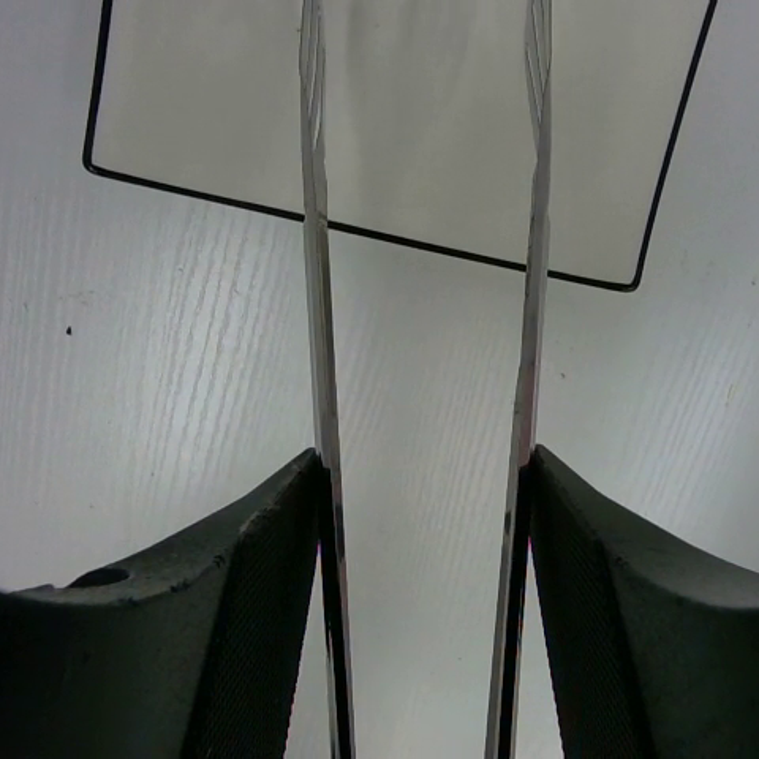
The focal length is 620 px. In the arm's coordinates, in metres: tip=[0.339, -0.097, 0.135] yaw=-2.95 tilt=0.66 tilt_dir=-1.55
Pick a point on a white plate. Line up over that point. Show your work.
White plate: at (418, 143)
Where the gripper would land: (386, 359)
Gap right in the image ~ 0.014 m
Gap up in the image ~ 0.089 m
Image right, in the arm's axes = (cos(yaw), sin(yaw)) = (cos(-2.95), sin(-2.95)) = (-0.982, -0.190)
Image up, in the arm's axes = (-sin(yaw), cos(yaw)) = (0.190, -0.982)
Move = gap right * image right + gap up * image up = 0.014 * (-0.982, -0.190) + 0.089 * (0.190, -0.982) = (0.003, -0.090) m
Target = tip + move = (0.339, -0.097) + (0.003, -0.090) = (0.342, -0.187) m
Length of the move = sqrt(0.003**2 + (-0.090)**2) = 0.090 m
Lined up already (within 0.02 m)? 0.090 >= 0.02, so no
